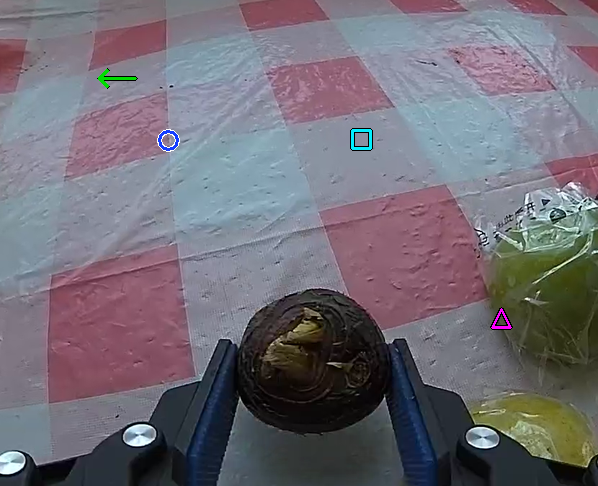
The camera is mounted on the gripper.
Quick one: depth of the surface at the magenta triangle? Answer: 5.4in
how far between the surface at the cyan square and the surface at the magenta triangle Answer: 4.2in
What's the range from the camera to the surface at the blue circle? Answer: 8.2in
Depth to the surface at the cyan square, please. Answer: 8.0in
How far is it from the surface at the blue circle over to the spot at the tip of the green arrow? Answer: 3.8in
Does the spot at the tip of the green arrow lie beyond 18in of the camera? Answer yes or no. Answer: no
